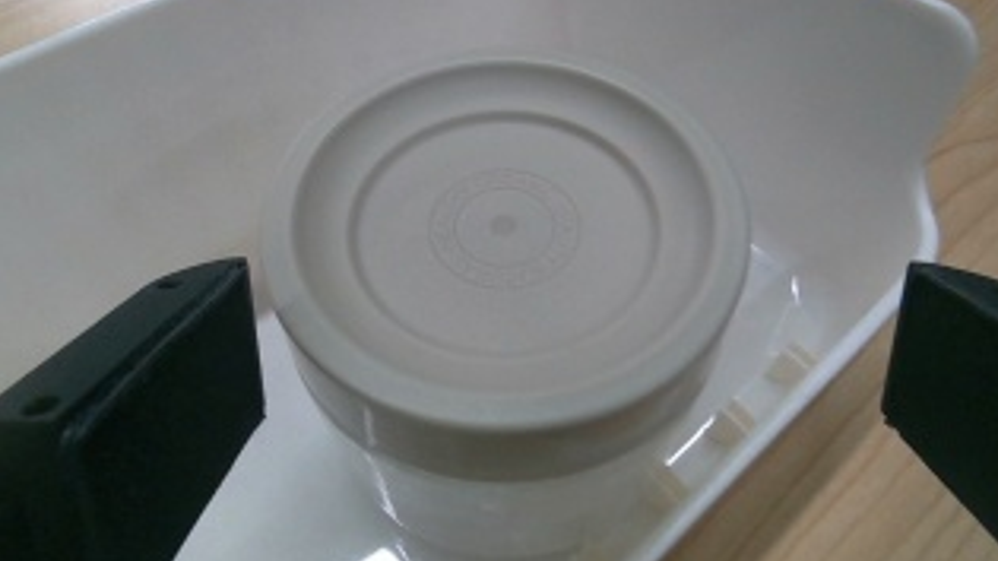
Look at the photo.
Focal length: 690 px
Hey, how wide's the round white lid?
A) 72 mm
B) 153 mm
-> A
